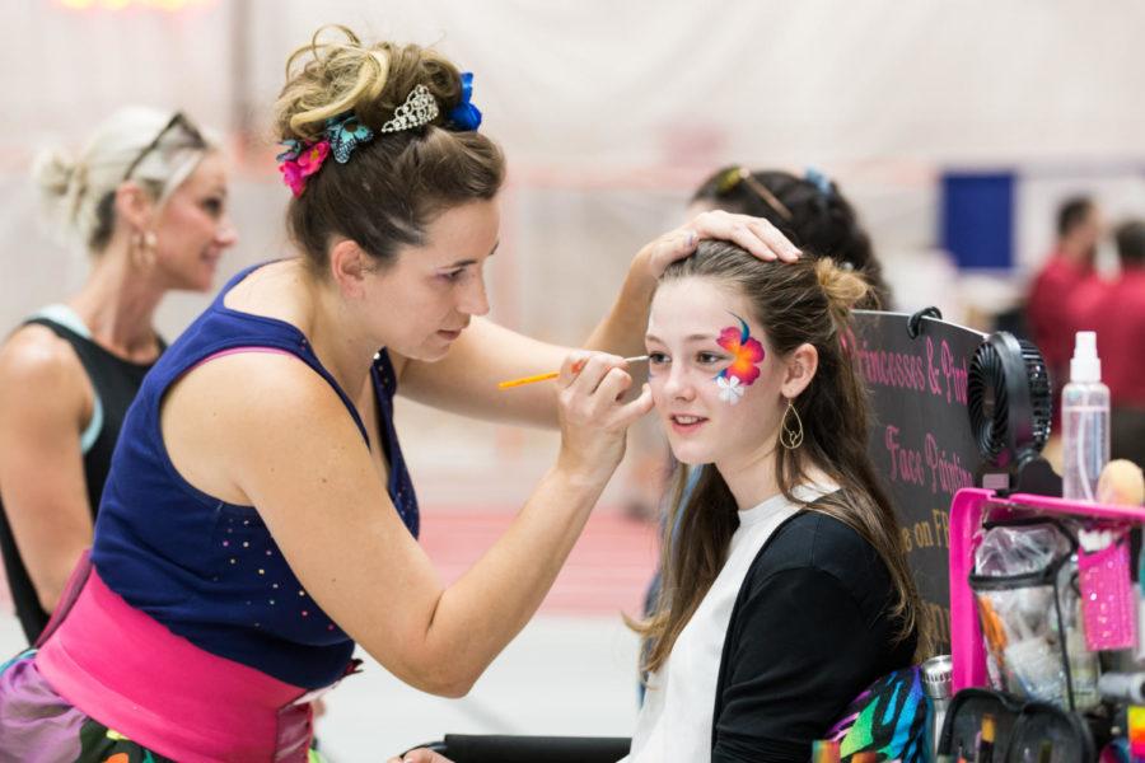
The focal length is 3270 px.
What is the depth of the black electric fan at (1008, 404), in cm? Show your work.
Edges: (1003, 332), (1018, 493)
Physical size: about 14.3 cm
Size in the image = sqrt((1018 - 1003)^2 + (493 - 332)^2) = 162 px
Distance = focal length * physical size / size in the image = 3270 * 14.3 / 162 = 288.6 cm
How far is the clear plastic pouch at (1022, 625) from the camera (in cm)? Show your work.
Edges: (1022, 519), (1024, 697)
Physical size: about 15.5 cm
Size in the image = sqrt((1024 - 1022)^2 + (697 - 519)^2) = 178 px
Distance = focal length * physical size / size in the image = 3270 * 15.5 / 178 = 284.7 cm
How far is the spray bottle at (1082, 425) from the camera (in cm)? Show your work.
Edges: (1085, 330), (1085, 500)
Physical size: about 15.0 cm
Size in the image = 500 - 330 = 170 px
Distance = focal length * physical size / size in the image = 3270 * 15.0 / 170 = 288.5 cm
